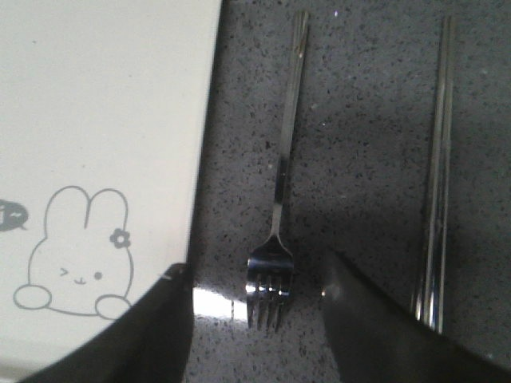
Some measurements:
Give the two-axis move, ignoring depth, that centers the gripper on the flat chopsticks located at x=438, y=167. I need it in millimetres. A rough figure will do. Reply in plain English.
Just 101 mm right and 0 mm up.
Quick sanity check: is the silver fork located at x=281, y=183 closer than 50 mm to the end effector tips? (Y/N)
N.
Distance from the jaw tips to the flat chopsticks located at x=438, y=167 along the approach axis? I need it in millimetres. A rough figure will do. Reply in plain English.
114 mm forward.
